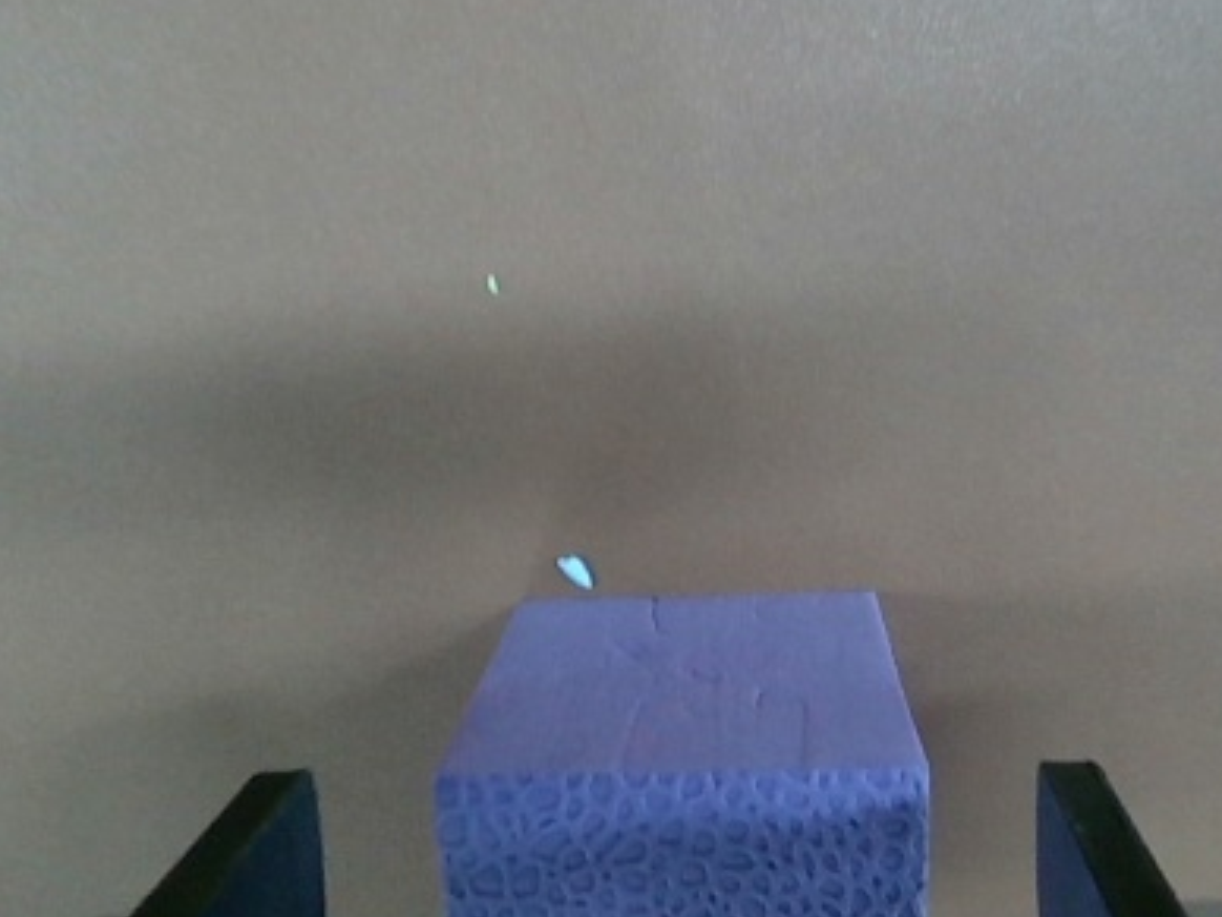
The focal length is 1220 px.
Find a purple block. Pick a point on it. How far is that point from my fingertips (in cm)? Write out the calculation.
Where the fingertips would meet: at (680, 789), depth ≈ 16.4 cm
Purple block: at (685, 779), depth ≈ 14.5 cm
Ahead = object depth - fingertip depth = 14.5 - 16.4 = -1.9 cm
Right of the fingertips ≈ 0.2 cm
Down from the fingertips ≈ -0.8 cm
Total distance = sqrt(ahead^2 + right^2 + down^2) = sqrt((-1.9)^2 + 0.2^2 + (-0.8)^2) = 2.1 cm
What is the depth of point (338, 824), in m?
0.205
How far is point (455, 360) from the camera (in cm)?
19.3
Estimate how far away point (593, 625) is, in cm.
18.9
